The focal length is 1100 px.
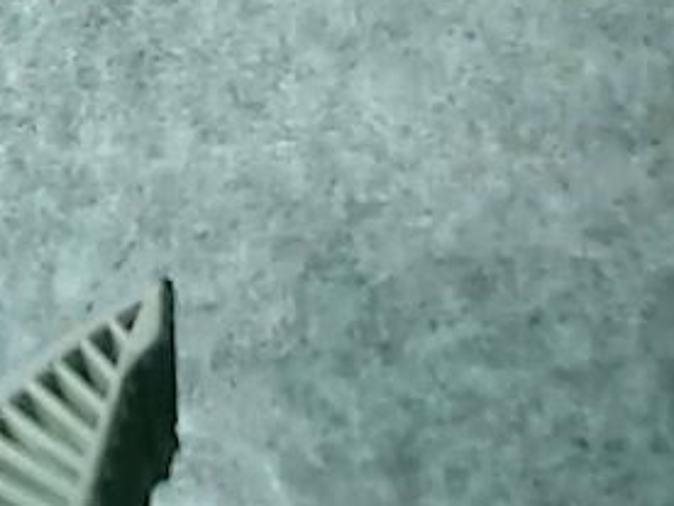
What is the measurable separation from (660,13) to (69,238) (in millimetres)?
97

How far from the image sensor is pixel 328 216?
0.549ft

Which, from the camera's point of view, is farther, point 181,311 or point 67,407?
point 181,311

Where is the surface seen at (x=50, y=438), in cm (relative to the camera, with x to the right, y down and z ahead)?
(-2.4, 1.5, 9.4)

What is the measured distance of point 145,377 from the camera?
0.348 ft

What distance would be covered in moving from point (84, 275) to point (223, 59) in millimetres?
40

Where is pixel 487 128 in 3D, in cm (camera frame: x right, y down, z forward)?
(2.3, -1.9, 16.7)

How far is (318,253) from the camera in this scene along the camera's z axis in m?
0.166

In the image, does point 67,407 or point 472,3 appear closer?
point 67,407

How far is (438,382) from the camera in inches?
6.32

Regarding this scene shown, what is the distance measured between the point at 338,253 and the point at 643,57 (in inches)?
2.14

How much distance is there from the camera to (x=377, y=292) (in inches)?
6.46

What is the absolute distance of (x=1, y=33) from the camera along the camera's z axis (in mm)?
181

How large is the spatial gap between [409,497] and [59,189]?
7.1 centimetres

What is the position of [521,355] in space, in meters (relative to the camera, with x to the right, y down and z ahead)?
(0.026, 0.014, 0.160)

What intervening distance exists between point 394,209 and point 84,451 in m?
0.081

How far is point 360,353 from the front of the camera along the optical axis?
0.534 ft

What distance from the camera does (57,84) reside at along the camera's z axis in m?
0.178

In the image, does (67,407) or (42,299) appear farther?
(42,299)

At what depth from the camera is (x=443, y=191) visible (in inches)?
6.52
